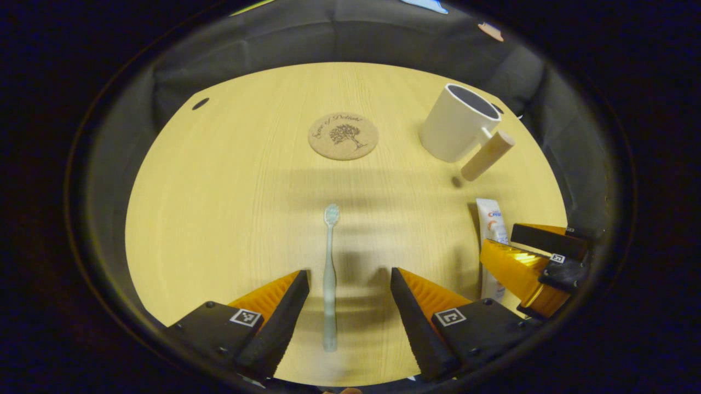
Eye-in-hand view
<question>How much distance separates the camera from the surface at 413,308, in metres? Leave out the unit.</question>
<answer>0.083</answer>
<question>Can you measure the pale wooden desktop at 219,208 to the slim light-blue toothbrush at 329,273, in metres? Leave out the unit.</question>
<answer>0.181</answer>
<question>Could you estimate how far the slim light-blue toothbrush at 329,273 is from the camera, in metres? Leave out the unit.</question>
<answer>0.172</answer>
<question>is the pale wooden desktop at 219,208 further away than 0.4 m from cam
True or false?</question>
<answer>false</answer>
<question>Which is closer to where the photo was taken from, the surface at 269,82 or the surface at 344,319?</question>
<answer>surface at 344,319</answer>
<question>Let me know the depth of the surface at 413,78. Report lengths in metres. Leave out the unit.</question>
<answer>0.362</answer>
